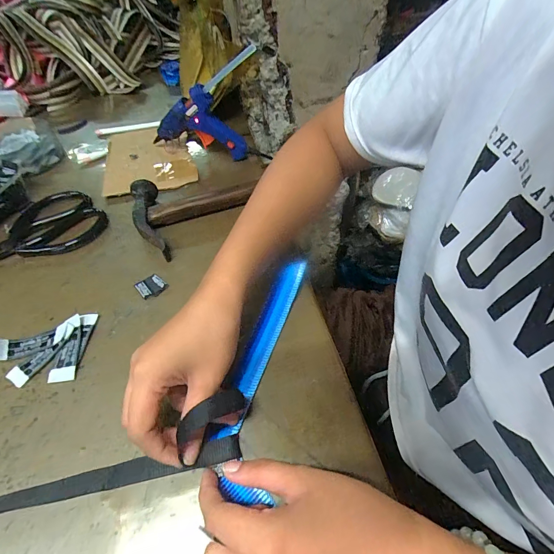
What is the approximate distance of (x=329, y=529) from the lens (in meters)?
0.17

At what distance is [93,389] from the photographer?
273 mm

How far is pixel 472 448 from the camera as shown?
242 millimetres

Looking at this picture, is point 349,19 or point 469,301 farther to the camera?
point 349,19

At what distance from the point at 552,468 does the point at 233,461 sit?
189 millimetres

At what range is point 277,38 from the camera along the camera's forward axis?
445 mm

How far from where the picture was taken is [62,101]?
1.975 feet

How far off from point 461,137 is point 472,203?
5.5 centimetres

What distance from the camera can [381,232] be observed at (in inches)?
31.08

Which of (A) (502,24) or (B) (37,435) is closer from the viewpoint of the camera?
(A) (502,24)

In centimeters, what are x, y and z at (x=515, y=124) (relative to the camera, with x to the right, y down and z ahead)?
(14.0, -9.0, 18.7)

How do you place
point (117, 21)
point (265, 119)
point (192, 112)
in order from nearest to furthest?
point (192, 112) → point (265, 119) → point (117, 21)

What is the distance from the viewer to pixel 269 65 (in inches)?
18.79

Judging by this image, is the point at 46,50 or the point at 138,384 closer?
the point at 138,384

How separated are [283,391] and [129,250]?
9.35 inches

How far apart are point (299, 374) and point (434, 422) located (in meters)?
0.14

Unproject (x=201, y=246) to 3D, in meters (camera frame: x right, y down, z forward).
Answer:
(-0.088, -0.036, 0.373)

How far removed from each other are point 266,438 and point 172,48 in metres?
0.89

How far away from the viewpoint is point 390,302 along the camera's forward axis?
1.487 feet

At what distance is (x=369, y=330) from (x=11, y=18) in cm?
86.2

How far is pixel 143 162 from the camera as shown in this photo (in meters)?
0.48

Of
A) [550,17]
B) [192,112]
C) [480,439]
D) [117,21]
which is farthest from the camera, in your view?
[117,21]

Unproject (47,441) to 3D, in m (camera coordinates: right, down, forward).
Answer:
(-0.178, 0.128, 0.248)
